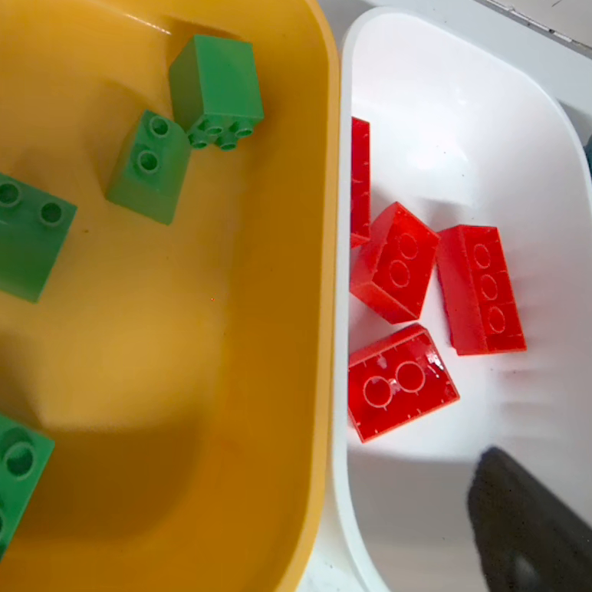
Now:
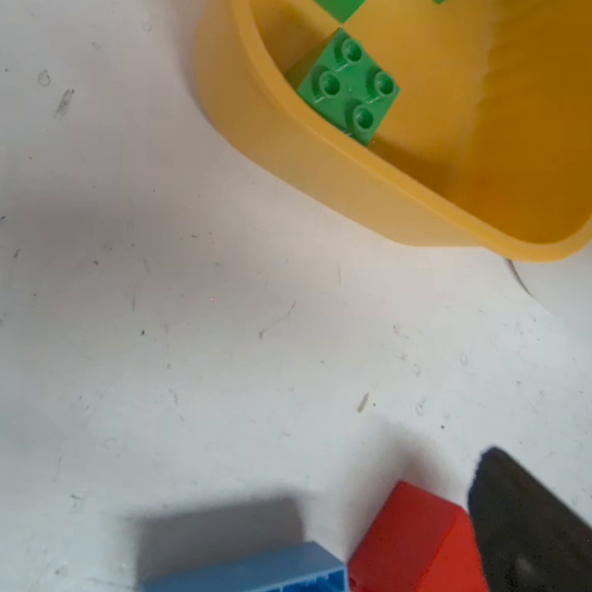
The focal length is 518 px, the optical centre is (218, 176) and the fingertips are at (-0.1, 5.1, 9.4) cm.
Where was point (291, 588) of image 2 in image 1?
out of view
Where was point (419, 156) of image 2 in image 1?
[152, 427]
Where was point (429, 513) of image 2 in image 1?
out of view
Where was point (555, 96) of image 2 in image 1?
[277, 343]
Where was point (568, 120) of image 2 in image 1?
[286, 385]
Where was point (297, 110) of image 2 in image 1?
out of view
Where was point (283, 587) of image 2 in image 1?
out of view
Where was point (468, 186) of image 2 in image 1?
[218, 453]
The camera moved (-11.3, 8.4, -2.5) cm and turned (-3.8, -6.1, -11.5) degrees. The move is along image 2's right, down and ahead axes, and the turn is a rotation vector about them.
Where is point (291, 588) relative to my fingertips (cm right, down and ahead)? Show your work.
In image 1: out of view, so can't triangulate
Estimated depth: about 16.9 cm
Right of the camera: about 2.4 cm
Down from the camera: about 12.6 cm
From the fingertips = (right, down, depth) - fingertips = (2.4, 12.6, 16.9) - (-0.1, 5.1, 9.4) = (2.5, 7.5, 7.5) cm
Between the fingers? no
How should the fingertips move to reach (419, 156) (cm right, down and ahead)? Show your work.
In image 1: (152, 427)
Lens distortion: small
With the camera's turn undone = (152, 427) rotated by (3.8, 6.1, 11.5) degrees = (165, 371)
Parallax in x = 165 - 419 = -254 px
Pixels from centre = 165 - 218 = -53 px
Depth = (focal length * move right - pixels from centre * move ahead) / parallax = (518 * (-11.3) - (-53) * (-2.5)) / (-254) = (-5853.4 - 132.5) / (-254) = -5985.9 / (-254) = 23.6 cm
Right of the camera = (x - centre x) * depth / focal length = (419 - 218) * 23.6 / 518 = 9.2 cm
Down from the camera = (y - centre y) * depth / focal length = (156 - 176) * 23.6 / 518 = -0.9 cm
From the fingertips = (right, down, depth) - fingertips = (9.2, -0.9, 23.6) - (-0.1, 5.1, 9.4) = (9.3, -6.0, 14.2) cm
Between the fingers? no
